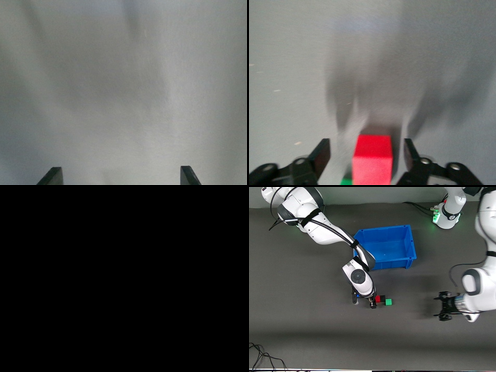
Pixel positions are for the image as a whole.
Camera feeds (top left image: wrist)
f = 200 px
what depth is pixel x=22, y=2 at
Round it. Approximately 8 in
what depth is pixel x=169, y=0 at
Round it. Approximately 8 in
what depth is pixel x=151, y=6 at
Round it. Approximately 8 in
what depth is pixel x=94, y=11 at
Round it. Approximately 8 in
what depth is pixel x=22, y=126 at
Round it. Approximately 11 in
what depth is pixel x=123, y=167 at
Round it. Approximately 13 in
